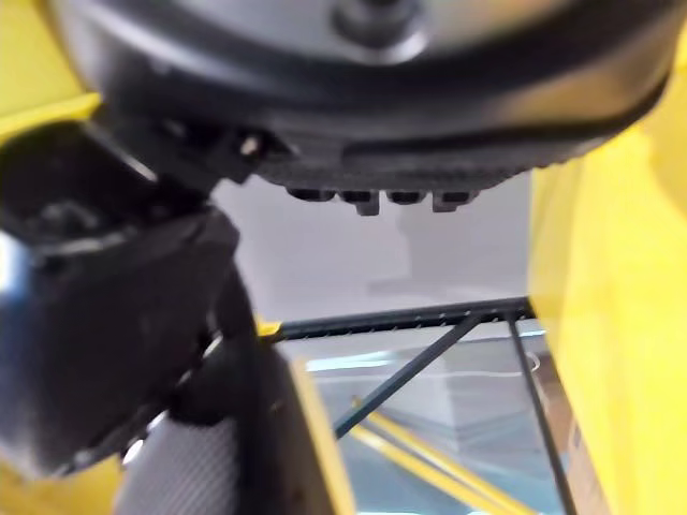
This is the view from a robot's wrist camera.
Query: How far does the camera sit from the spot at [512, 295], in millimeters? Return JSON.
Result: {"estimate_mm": 690}
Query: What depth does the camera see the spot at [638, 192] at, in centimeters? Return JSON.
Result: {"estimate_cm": 25.0}
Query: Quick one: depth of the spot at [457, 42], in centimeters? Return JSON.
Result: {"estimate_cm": 4.2}
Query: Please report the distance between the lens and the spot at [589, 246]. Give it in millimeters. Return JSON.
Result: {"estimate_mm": 343}
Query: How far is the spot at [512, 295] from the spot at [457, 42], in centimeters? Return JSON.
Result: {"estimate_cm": 73.3}
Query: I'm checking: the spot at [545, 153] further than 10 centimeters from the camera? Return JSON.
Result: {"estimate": false}
